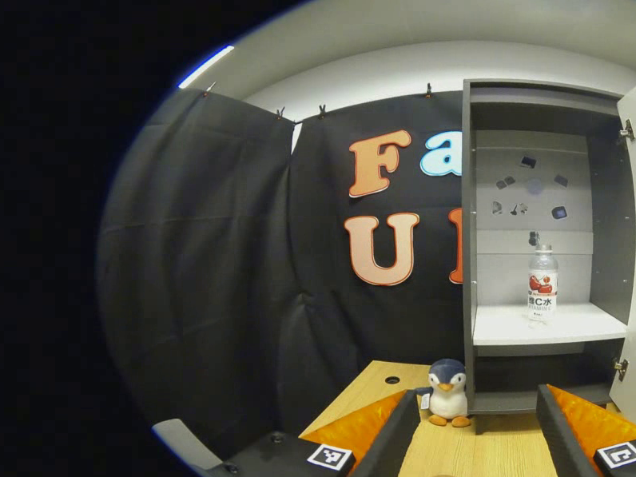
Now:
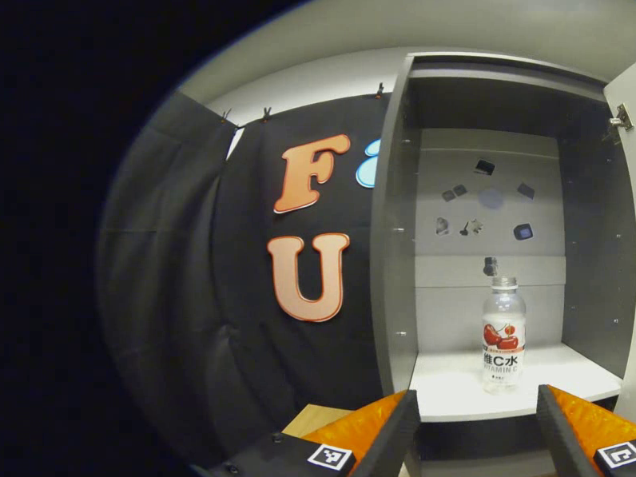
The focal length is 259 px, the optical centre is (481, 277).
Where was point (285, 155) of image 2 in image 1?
[352, 148]
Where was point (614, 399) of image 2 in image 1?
[622, 341]
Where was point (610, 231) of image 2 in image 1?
[621, 214]
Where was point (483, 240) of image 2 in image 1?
[528, 218]
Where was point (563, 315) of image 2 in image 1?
[590, 279]
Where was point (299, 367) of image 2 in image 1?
[368, 326]
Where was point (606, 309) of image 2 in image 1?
[618, 272]
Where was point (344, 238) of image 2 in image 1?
[415, 216]
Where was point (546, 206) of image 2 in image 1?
[577, 192]
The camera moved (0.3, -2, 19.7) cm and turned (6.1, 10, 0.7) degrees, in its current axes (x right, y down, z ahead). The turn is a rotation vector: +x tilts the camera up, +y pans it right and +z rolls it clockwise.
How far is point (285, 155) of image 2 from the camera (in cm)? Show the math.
Match in image 1: (352, 148)
Lens distortion: too large to triangulate
Estimated depth ≈ 68.8 cm
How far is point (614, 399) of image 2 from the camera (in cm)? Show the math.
Match in image 1: (622, 341)
Lens distortion: too large to triangulate
Estimated depth ≈ 36.5 cm
